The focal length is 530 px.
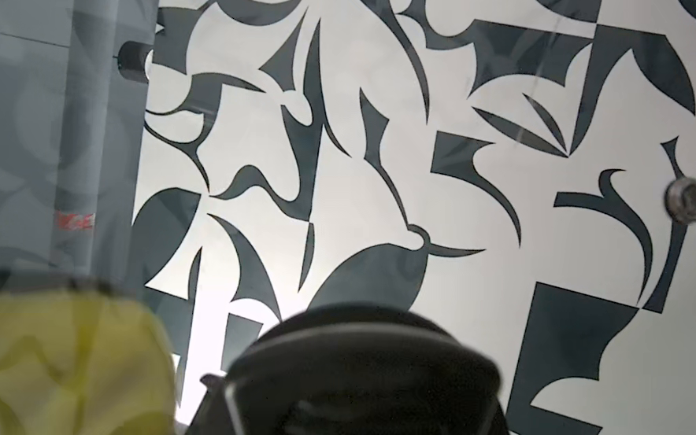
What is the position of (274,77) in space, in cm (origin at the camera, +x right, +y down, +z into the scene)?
(-11.0, -19.8, 79.7)

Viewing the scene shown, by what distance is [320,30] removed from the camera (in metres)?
0.770

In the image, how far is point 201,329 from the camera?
2.867 feet

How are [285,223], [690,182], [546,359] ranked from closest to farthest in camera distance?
[690,182]
[546,359]
[285,223]

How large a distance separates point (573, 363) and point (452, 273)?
200mm

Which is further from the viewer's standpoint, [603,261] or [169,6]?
[169,6]

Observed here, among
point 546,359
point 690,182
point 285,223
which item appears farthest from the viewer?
point 285,223

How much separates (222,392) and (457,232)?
2.240 feet

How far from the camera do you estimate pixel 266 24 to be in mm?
794

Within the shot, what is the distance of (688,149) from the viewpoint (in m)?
0.652

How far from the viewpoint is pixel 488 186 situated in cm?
72.6

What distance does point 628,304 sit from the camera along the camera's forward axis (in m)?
0.692

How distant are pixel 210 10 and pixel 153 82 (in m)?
0.144

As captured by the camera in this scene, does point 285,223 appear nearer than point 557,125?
No

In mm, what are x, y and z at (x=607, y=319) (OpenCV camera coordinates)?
(352, 128, 701)

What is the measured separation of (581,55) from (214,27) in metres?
0.539

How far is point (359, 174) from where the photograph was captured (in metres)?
0.774

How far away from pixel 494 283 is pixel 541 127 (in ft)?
0.692

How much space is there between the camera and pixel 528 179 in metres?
0.711

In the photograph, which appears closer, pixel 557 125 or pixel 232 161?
pixel 557 125

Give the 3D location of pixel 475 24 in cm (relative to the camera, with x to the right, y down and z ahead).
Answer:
(17.7, -24.8, 71.0)

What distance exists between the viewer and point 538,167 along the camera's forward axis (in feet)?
2.316

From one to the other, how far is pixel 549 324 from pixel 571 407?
112 mm
